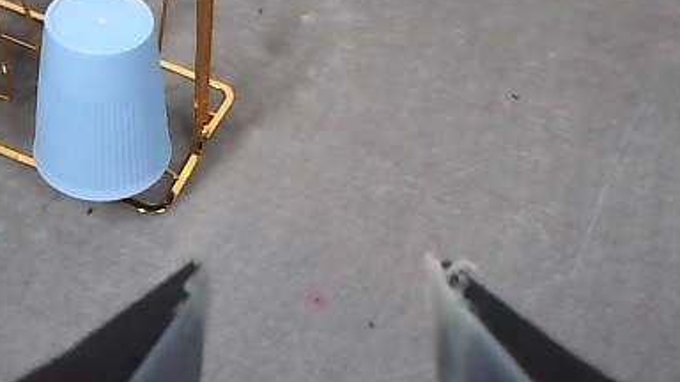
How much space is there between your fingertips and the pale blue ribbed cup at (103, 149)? Around 34.4 cm.
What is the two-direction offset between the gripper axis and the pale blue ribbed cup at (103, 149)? Left 12.7 cm, down 9.9 cm.
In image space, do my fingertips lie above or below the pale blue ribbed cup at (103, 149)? Below.
